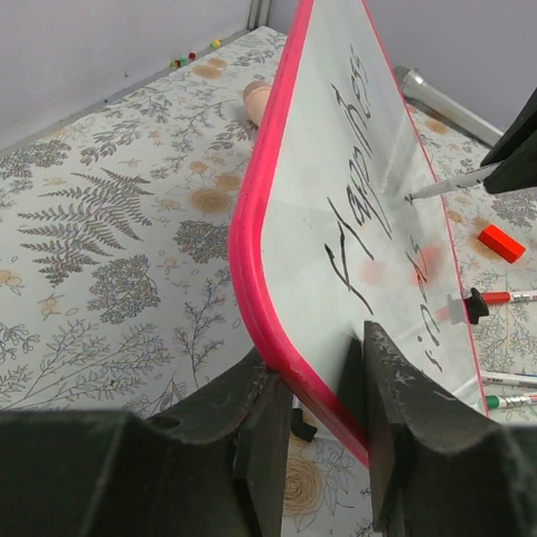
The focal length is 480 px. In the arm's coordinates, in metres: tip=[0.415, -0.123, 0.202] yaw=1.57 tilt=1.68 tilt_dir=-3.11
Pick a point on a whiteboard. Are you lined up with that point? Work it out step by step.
Whiteboard: pixel (342, 256)
Going straight down, the gripper lands at: (326, 334)
Error right in the image ≈ 0.003 m
Error up in the image ≈ 0.024 m
Image right, in the arm's axes = (cos(yaw), sin(yaw)) = (cos(1.57), sin(1.57)) = (0.001, 1.000)
Image up, in the arm's axes = (-sin(yaw), cos(yaw)) = (-1.000, 0.001)
Move = error right × image right + error up × image up = 0.003 × (0.001, 1.000) + 0.024 × (-1.000, 0.001) = (-0.024, 0.003) m
Target = tip + move = (0.415, -0.123) + (-0.024, 0.003) = (0.391, -0.120) m
Distance to move = √((-0.024)² + 0.003²) = 0.024 m
Lined up (within 0.02 m)? 0.024 ≥ 0.02, so no
